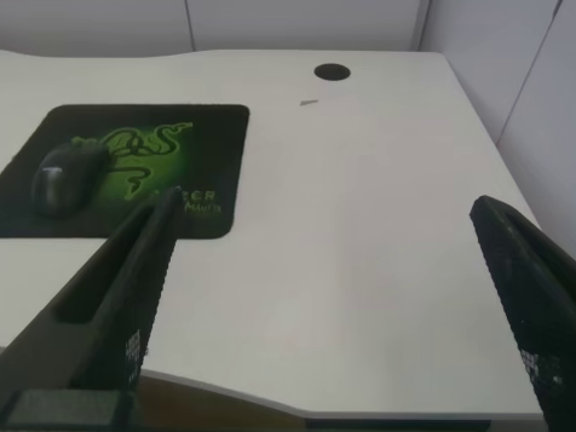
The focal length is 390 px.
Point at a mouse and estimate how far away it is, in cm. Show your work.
Pixel: (74, 165)
Edges: (45, 216), (86, 145)
Apparent size = √((86 - 45)² + (216 - 145)²) = 82 px
Physical size ≈ 9.3 cm
Distance from the camera = focal length · physical size / apparent size = 390 · 9.3 / 82 = 44.2 cm
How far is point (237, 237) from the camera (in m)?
0.39
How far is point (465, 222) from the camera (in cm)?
40.6
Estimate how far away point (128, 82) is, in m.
0.60
